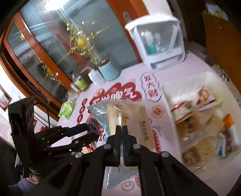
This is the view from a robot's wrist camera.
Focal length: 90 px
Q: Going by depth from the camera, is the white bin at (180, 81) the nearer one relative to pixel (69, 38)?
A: Yes
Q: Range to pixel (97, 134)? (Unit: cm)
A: 16.3 cm
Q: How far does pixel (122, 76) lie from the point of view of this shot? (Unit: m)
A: 0.595 m
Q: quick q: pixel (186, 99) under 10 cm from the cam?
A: No
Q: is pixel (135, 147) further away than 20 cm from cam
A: No
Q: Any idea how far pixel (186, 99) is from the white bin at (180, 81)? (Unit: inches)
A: 3.2 in
